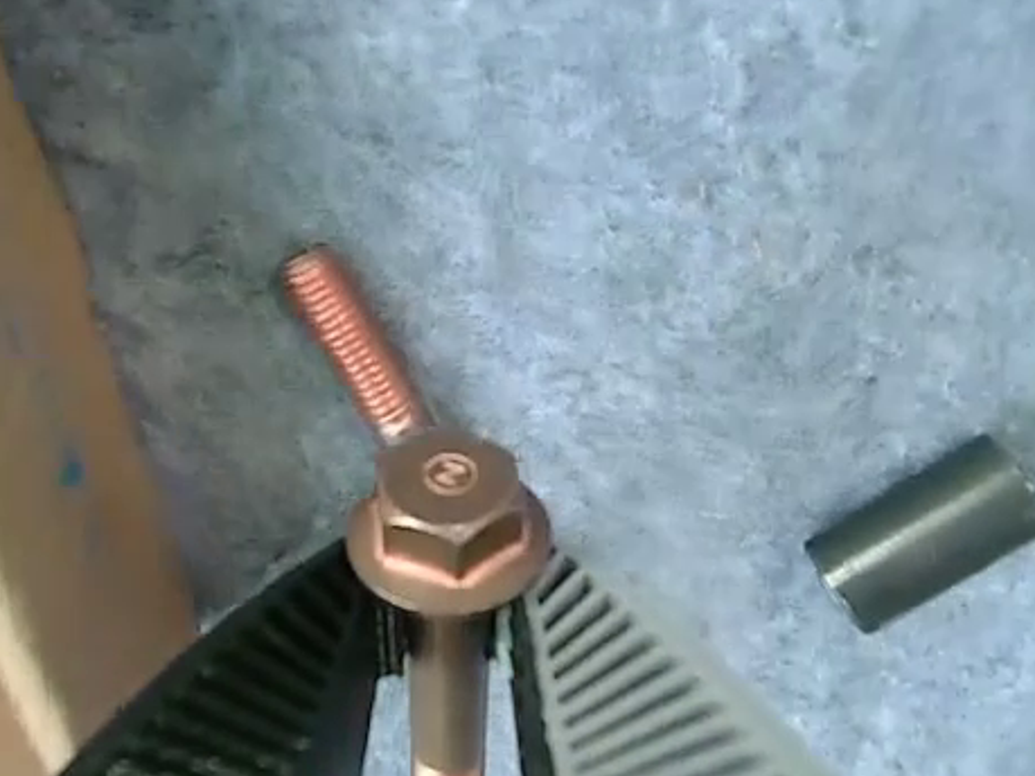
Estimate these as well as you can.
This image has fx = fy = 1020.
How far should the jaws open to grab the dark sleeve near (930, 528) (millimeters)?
Something like 17 millimeters.
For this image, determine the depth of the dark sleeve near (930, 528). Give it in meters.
Roughly 0.159 meters from the viewpoint.
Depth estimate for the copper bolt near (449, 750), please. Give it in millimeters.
It's roughly 130 millimeters from the lens.
